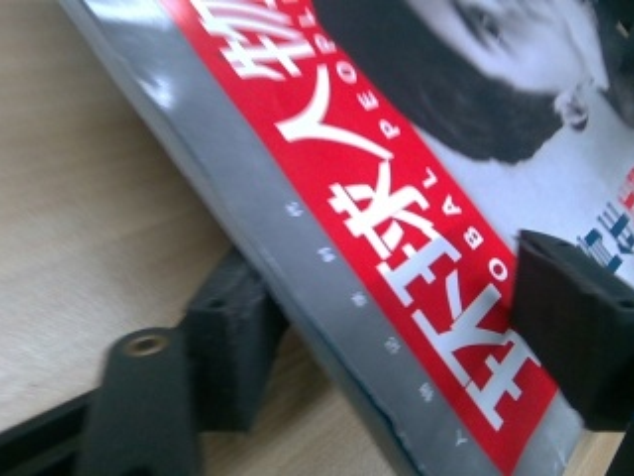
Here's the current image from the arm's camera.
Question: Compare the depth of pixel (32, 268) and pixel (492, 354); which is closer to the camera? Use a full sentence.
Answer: Comparing how far pixel (32, 268) and pixel (492, 354) are from the camera, the nearer is pixel (492, 354).

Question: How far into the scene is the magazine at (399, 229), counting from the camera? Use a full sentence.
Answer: The depth at the magazine at (399, 229) is 4.3 inches.

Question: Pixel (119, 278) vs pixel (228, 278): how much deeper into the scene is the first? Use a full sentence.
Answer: The extra depth of pixel (119, 278) over pixel (228, 278) is 2.0 inches.

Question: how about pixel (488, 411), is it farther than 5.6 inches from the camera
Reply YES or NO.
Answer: NO.

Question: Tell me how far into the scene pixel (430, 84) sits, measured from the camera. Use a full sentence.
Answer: Along the camera's viewing axis, pixel (430, 84) is 5.2 inches out.

